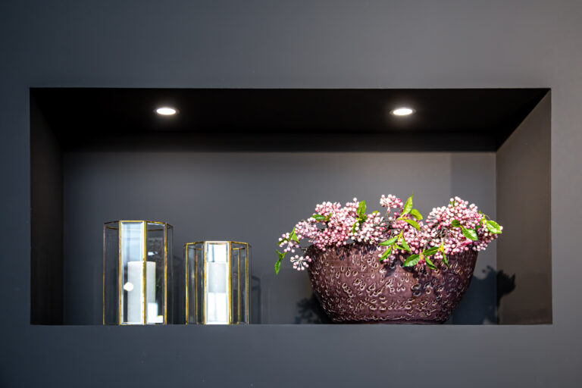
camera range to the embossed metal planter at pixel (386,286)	1.77 metres
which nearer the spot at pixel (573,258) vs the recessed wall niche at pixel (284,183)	the spot at pixel (573,258)
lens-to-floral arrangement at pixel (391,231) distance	1.79 metres
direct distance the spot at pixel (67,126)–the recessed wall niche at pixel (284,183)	0.46 metres
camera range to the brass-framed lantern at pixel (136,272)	1.82 metres
